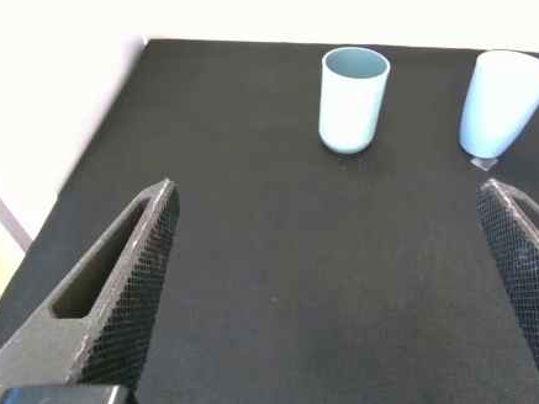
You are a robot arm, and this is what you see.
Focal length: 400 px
[request] Would a 0.047 m slot accommodate the blue cup at pixel [506, 104] widthwise? (yes/no)
[reply] no
[request] width of the green cup at pixel [353, 99]? Give it in m. No need to be exact. Number only.
[reply] 0.07
[request] Estimate how far from the lens the green cup at pixel [353, 99] is. Give it in m. No need to be exact. Number only.
[reply] 0.41
[request] How much distance separates the camera from the blue cup at pixel [506, 104]? Give it in m. No need to be exact. Number only.
[reply] 0.41
[request] How long is the green cup at pixel [353, 99] please? Give it in m. No need to be exact. Number only.
[reply] 0.12
[request] Compute the norm of the vector from the green cup at pixel [353, 99] to the blue cup at pixel [506, 104]. Give it in m. No need to be exact. Number only.
[reply] 0.16
